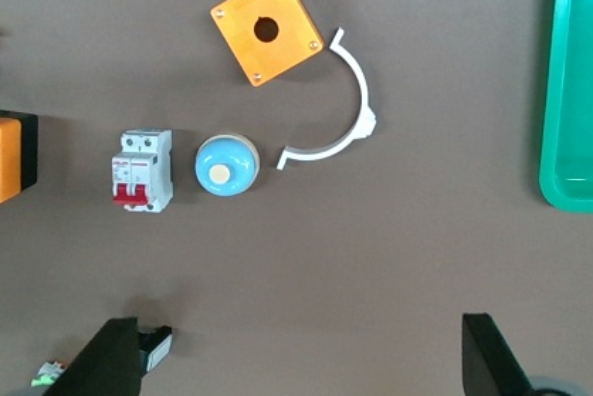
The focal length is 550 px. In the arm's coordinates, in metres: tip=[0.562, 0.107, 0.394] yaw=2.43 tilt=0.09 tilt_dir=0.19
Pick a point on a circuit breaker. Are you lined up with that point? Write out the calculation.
Circuit breaker: pixel (142, 176)
Going straight down, the gripper lands at: (345, 109)
Offset right in the image ≈ -0.186 m
Offset up in the image ≈ -0.052 m
Image right, in the arm's axes = (cos(yaw), sin(yaw)) = (cos(2.43), sin(2.43)) = (-0.757, 0.653)
Image up, in the arm's axes = (-sin(yaw), cos(yaw)) = (-0.653, -0.757)
Move = offset right · image right + offset up · image up = -0.186 · (-0.757, 0.653) + (-0.052) · (-0.653, -0.757) = (0.175, -0.082) m
Target = tip + move = (0.562, 0.107) + (0.175, -0.082) = (0.737, 0.025) m
Distance to move = √(0.175² + (-0.082)²) = 0.193 m
Lined up (within 0.02 m)? 0.193 ≥ 0.02, so no
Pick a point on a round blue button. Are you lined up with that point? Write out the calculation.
Round blue button: pixel (227, 162)
Going straight down, the gripper lands at: (345, 109)
Offset right in the image ≈ -0.113 m
Offset up in the image ≈ -0.046 m
Image right, in the arm's axes = (cos(yaw), sin(yaw)) = (cos(2.43), sin(2.43)) = (-0.757, 0.653)
Image up, in the arm's axes = (-sin(yaw), cos(yaw)) = (-0.653, -0.757)
Move = offset right · image right + offset up · image up = -0.113 · (-0.757, 0.653) + (-0.046) · (-0.653, -0.757) = (0.116, -0.039) m
Target = tip + move = (0.562, 0.107) + (0.116, -0.039) = (0.678, 0.068) m
Distance to move = √(0.116² + (-0.039)²) = 0.122 m
Lined up (within 0.02 m)? 0.122 ≥ 0.02, so no
